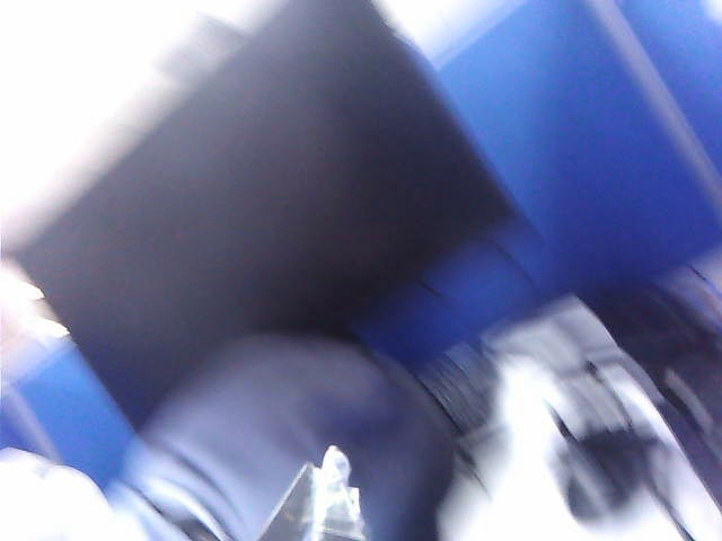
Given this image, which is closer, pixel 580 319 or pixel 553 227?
pixel 580 319

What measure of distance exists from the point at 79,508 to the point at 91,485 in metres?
0.039

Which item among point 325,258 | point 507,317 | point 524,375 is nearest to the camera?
point 524,375

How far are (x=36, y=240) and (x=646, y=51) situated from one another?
0.809m

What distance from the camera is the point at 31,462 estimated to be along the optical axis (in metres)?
0.788

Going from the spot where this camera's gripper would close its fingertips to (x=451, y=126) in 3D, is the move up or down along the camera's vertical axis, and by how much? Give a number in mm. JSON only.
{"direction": "up", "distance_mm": 184}

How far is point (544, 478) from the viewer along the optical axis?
0.371 m

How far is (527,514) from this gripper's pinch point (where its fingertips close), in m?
0.310

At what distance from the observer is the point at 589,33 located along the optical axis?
0.607 metres

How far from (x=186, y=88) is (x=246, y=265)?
215 mm

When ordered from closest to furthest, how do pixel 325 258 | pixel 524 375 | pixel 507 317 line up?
pixel 524 375 → pixel 325 258 → pixel 507 317

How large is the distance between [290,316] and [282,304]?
0.017 metres

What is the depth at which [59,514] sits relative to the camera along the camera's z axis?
0.744 metres

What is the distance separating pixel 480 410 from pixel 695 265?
37.1cm

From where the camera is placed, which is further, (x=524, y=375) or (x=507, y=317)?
(x=507, y=317)

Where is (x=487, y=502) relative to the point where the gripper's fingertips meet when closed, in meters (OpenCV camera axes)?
(0.098, 0.136, 0.287)

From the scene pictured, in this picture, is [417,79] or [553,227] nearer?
[417,79]

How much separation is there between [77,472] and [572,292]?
790 millimetres

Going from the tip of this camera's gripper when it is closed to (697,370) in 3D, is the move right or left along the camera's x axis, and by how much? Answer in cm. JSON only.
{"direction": "right", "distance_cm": 28.3}

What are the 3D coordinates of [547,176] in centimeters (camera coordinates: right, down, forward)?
(23.3, -12.0, 66.4)

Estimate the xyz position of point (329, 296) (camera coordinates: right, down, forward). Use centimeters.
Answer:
(-4.5, 3.4, 62.1)

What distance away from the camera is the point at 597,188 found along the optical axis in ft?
2.150

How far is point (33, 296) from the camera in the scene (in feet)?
2.383

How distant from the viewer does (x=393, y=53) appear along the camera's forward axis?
0.525 metres

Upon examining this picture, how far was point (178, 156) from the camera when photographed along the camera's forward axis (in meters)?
0.613

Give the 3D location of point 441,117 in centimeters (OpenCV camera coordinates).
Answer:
(7.7, -15.6, 53.1)

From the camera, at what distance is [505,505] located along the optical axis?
1.219 ft
